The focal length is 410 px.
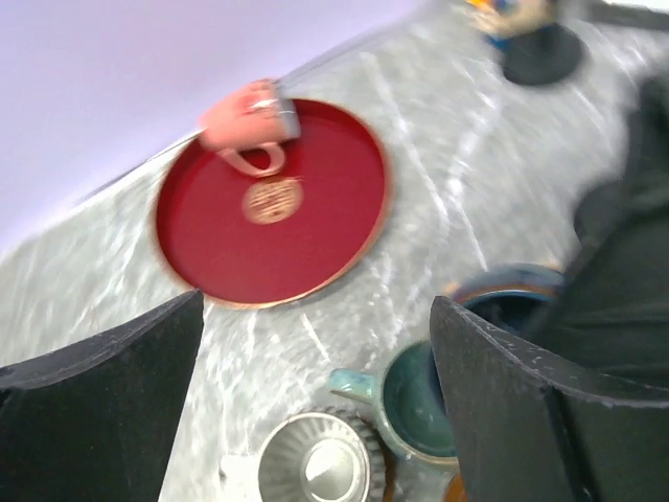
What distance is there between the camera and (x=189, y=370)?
135 millimetres

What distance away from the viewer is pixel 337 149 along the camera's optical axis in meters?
0.535

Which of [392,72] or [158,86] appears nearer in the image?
[158,86]

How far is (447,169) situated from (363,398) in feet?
0.977

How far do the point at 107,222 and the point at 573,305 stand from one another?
573 millimetres

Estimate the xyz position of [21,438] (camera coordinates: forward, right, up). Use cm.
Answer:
(6.3, -4.9, -2.9)

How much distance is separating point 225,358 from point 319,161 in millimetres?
267

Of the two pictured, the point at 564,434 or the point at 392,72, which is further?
the point at 392,72

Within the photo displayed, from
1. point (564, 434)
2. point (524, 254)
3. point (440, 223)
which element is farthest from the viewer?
point (440, 223)

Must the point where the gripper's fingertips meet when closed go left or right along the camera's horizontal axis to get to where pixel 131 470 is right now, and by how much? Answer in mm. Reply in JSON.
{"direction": "left", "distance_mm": 42}

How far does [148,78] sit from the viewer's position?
1.735ft

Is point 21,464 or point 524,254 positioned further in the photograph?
point 524,254

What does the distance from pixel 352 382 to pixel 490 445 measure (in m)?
0.243

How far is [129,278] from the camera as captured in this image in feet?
1.667

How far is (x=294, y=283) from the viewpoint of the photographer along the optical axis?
0.458 meters

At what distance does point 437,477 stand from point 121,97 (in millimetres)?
570

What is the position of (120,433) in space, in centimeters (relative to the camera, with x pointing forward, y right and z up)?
(9.2, -4.8, -4.1)

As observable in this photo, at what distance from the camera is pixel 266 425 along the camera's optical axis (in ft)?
1.314

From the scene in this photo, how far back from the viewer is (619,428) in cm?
5.0

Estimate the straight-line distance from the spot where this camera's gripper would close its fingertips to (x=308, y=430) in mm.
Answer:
257

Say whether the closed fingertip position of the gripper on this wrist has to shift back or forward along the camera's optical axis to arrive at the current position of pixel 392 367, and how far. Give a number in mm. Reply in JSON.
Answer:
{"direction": "forward", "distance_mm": 168}

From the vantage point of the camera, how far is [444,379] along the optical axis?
0.419 feet

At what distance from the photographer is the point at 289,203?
50.9cm

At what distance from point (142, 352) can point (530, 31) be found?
2.096 feet

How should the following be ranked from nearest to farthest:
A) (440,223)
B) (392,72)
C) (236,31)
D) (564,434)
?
(564,434), (440,223), (236,31), (392,72)

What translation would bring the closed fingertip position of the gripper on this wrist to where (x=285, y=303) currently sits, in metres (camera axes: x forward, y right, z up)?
(0.305, -0.046, -0.038)

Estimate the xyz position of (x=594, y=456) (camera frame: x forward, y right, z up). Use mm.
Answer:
(57, 37, -29)
